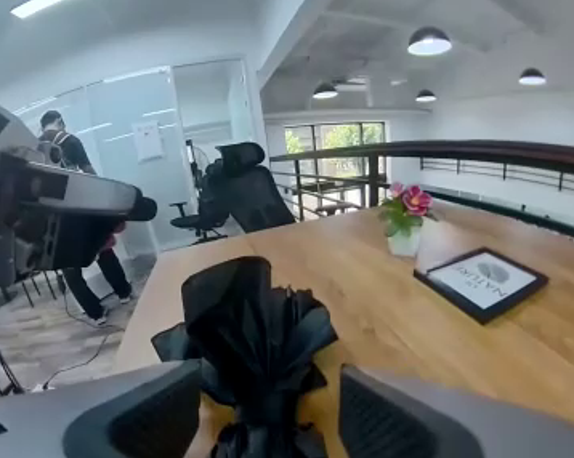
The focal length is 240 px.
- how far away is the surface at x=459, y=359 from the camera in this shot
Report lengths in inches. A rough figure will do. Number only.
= 9
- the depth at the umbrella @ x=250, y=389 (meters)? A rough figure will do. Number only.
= 0.16
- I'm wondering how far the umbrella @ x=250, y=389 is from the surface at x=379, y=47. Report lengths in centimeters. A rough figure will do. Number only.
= 633
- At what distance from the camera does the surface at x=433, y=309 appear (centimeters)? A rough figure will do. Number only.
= 31
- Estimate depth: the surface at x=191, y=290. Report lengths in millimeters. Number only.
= 179
